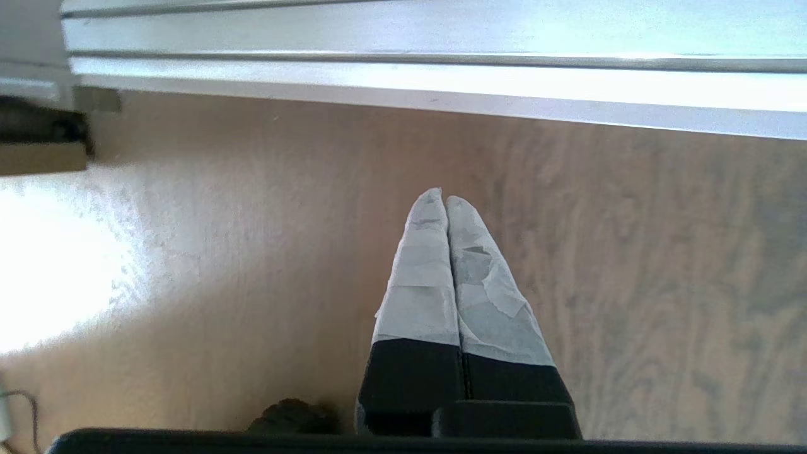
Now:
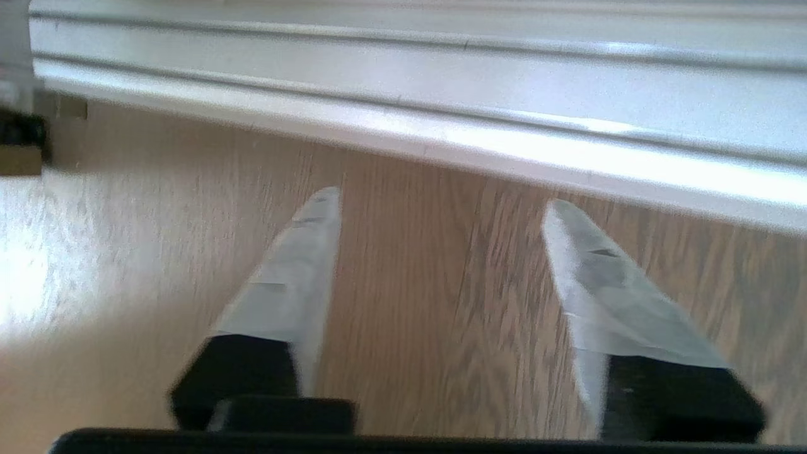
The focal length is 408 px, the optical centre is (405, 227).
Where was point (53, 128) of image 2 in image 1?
[93, 123]
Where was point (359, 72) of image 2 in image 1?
[366, 32]
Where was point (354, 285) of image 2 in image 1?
[379, 245]
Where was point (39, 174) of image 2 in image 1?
[85, 168]
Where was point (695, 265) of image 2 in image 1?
[711, 194]
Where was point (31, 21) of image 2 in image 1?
[65, 22]
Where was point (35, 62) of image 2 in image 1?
[71, 60]
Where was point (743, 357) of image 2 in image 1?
[764, 281]
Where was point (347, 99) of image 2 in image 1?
[357, 60]
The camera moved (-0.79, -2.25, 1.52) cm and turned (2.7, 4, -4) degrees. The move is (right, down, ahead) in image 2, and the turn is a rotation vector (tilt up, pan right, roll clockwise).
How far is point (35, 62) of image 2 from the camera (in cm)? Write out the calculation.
In image 1: (71, 60)
Lens distortion: small
Without the rotation = (71, 60) rotated by (-2.7, -4, 4) degrees = (41, 48)
Disparity in y = 48 - 62 = -14 px
Pixels from centre = 48 - 227 = -179 px
Depth = (focal length * move down - pixels from centre * move ahead) / disparity = (408 * (-2.25) - (-179) * 1.52) / (-14) = (-918 - (-272.08)) / (-14) = -645.92 / (-14) = 46.1 cm
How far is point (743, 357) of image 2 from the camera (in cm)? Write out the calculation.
In image 1: (764, 281)
Lens distortion: small
Without the rotation = (764, 281) rotated by (-2.7, -4, 4) degrees = (714, 320)
Disparity in y = 320 - 357 = -37 px
Pixels from centre = 320 - 227 = 93 px
Depth = (focal length * move down - pixels from centre * move ahead) / disparity = (408 * (-2.25) - 93 * 1.52) / (-37) = (-918 - 141.36) / (-37) = -1059.36 / (-37) = 28.6 cm
